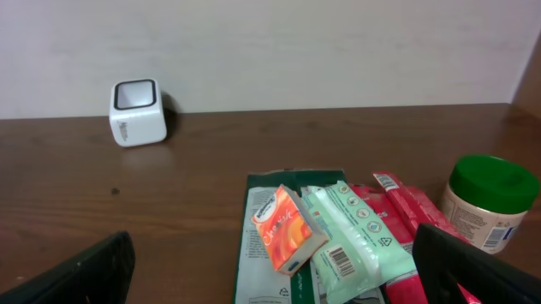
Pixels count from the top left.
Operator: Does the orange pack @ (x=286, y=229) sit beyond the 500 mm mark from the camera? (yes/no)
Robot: No.
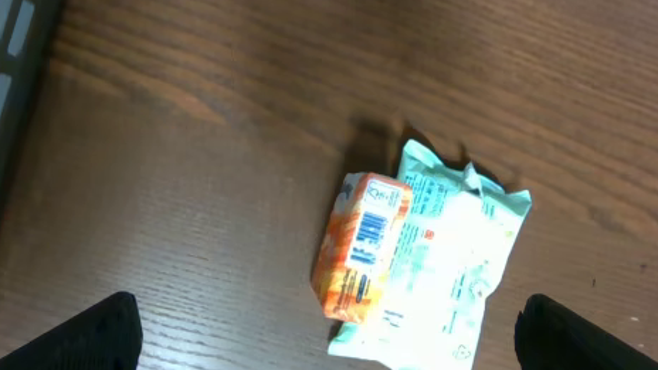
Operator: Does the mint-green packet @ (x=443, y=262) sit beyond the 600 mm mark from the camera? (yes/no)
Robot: No.
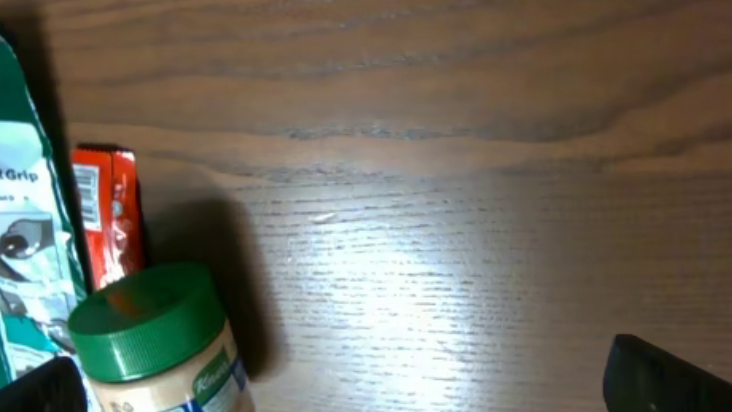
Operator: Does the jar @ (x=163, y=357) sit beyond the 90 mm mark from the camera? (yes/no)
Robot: Yes.
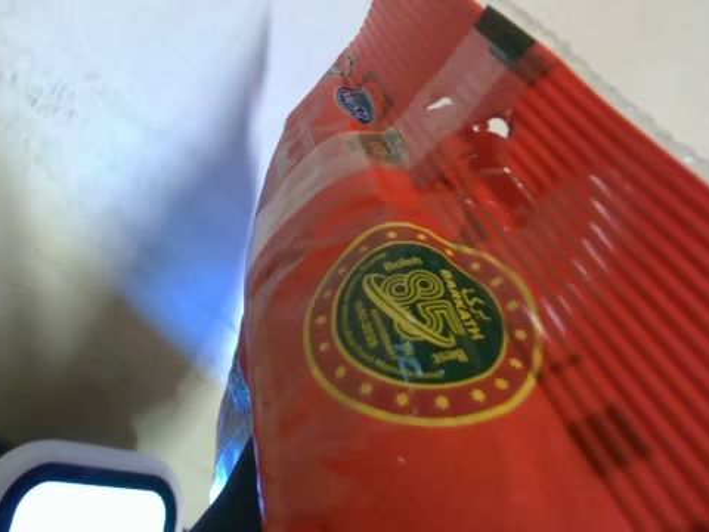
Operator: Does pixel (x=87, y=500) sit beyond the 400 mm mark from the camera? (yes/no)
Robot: No.
